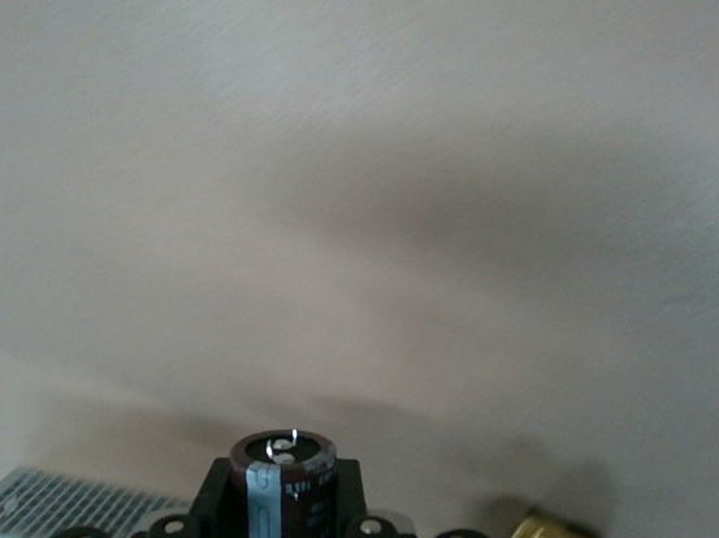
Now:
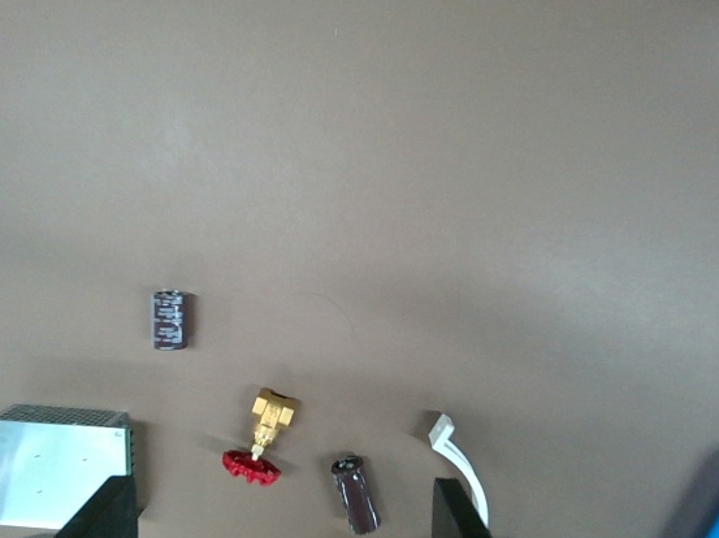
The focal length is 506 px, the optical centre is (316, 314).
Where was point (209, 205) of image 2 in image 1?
[457, 43]
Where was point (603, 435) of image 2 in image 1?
out of view
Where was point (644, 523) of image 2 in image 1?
out of view
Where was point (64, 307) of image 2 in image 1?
[85, 300]
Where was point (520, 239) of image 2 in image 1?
out of view
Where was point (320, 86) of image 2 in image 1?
out of view
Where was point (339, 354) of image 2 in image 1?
out of view
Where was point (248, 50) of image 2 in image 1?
out of view
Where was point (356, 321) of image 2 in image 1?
out of view
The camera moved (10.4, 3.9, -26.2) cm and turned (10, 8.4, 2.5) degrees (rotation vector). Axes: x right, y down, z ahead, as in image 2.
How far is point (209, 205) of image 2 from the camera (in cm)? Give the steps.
In image 1: (457, 43)
Lens distortion: small
Without the rotation = (457, 43) rotated by (-10, -8.4, -2.5) degrees = (364, 150)
Shift in x = 364 − 209 = 155 px
Pixels from centre = 364 − 316 = 48 px
Depth = (focal length × move right − pixels from centre × move ahead) / shift = (506 × 10.4 − 48 × (-26.2)) / 155 = (5262.4 − (-1257.6)) / 155 = 6520 / 155 = 42.1 cm
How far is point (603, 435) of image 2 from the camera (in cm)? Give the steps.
In image 1: out of view, so can't triangulate
Estimated depth ≈ 44.0 cm
